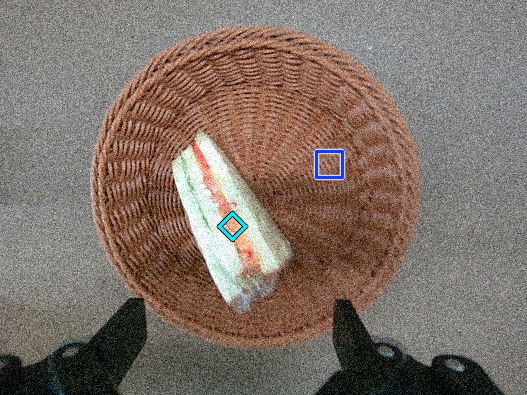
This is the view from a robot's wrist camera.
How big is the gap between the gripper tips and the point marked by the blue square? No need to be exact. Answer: Straight-line range from the fingertips to the point marked by the blue square: 19 centimetres.
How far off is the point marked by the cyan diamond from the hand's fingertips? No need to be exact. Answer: Measured from the fingertips, the point marked by the cyan diamond is 9 centimetres away.
